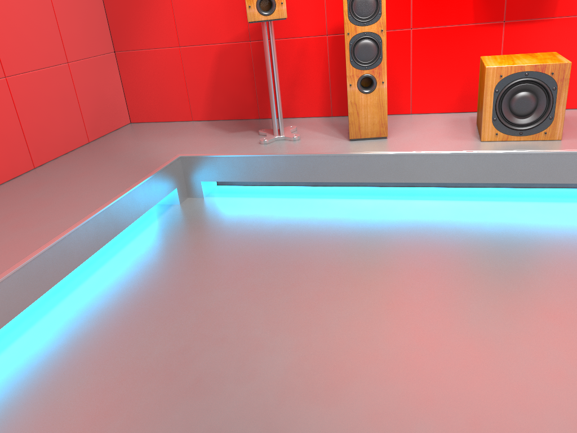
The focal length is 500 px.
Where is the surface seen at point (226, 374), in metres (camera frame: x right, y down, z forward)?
(-0.19, 0.47, 1.49)

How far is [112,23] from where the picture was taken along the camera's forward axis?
3.38 metres

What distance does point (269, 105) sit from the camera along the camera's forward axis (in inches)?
131

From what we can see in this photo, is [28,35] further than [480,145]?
Yes

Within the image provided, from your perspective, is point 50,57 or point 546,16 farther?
point 50,57

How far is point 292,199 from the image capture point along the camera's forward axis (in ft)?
8.81

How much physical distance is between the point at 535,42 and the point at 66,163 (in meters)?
2.71

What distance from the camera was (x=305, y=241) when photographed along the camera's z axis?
7.30 feet

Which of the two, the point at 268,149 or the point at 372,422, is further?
the point at 268,149

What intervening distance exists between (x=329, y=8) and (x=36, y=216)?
6.55 feet

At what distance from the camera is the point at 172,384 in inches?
57.7

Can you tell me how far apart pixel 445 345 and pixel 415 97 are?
1.93 meters

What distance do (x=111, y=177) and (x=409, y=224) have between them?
4.85ft

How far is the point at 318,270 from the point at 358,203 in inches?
26.7

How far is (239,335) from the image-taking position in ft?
5.41

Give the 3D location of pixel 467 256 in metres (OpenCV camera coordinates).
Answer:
(0.71, 0.16, 1.97)

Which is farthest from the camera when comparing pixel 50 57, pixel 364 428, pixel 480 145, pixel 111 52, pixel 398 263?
pixel 111 52

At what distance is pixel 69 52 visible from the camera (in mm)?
3041

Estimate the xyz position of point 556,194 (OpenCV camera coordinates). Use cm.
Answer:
(129, -10, 241)

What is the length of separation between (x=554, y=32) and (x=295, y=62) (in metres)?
1.47

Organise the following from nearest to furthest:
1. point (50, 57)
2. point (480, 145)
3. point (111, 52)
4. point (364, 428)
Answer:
point (364, 428) → point (480, 145) → point (50, 57) → point (111, 52)

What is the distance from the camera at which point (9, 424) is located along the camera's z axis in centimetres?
138

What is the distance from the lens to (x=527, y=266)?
1.86 meters
